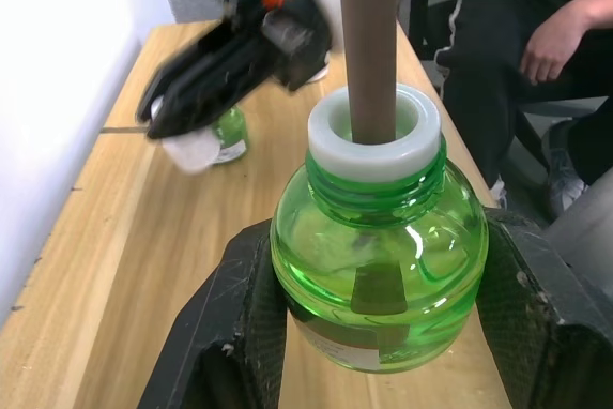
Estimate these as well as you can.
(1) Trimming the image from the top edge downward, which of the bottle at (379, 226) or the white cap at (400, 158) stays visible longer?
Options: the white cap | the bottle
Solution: the bottle
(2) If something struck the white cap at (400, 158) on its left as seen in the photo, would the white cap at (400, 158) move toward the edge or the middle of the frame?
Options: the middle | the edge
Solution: the edge
